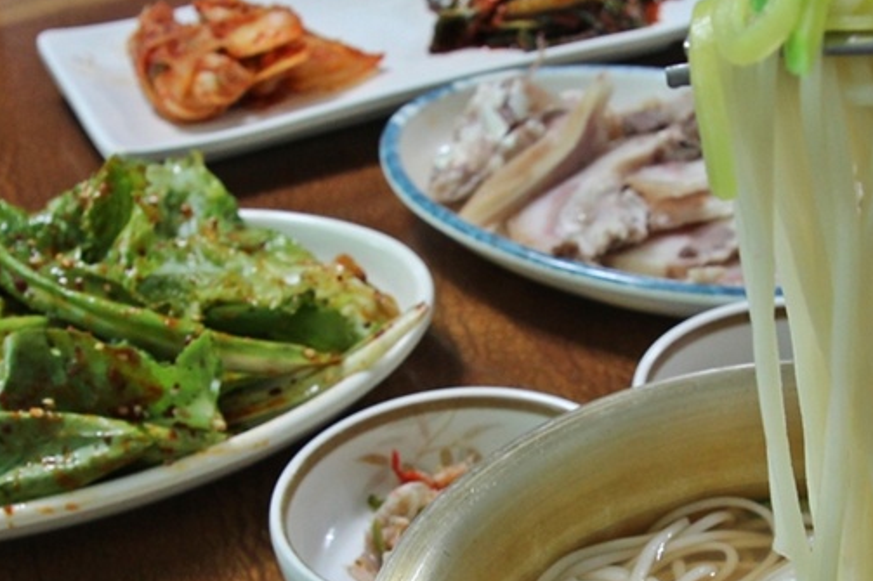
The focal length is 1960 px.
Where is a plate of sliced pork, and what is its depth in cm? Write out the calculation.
Location: (571, 181)
Edges: (389, 118), (731, 243)
Apparent span = sqrt((731 - 389)^2 + (243 - 118)^2) = 364 px
Actual span ≈ 12.5 cm
Distance = focal length * actual span / apparent span = 1960 * 12.5 / 364 = 67.3 cm
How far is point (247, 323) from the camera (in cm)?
58.2
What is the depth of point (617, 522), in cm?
48.4
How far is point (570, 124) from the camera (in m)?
0.69
